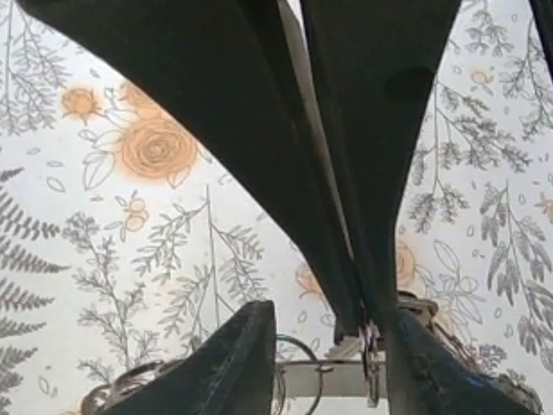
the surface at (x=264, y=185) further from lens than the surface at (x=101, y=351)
No
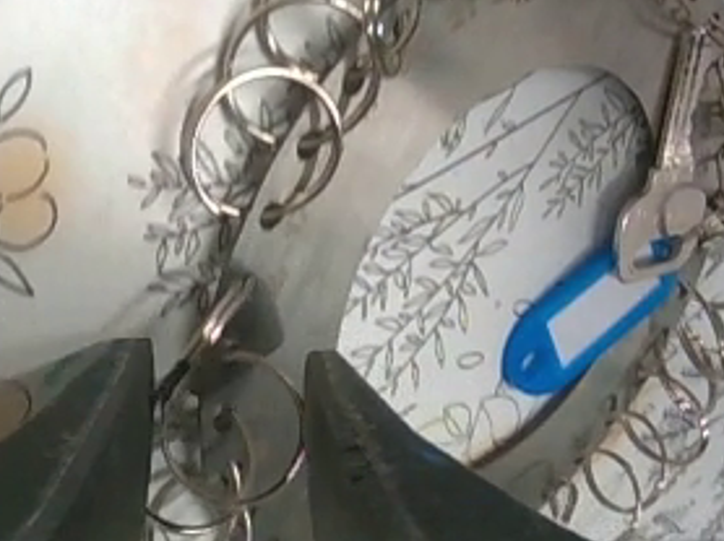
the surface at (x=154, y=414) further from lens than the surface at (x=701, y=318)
No
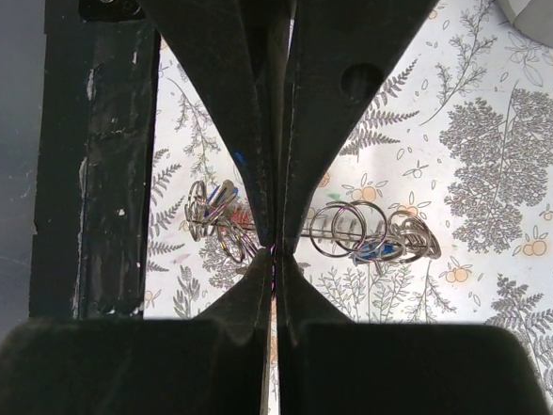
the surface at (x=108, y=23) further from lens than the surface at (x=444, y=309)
Yes
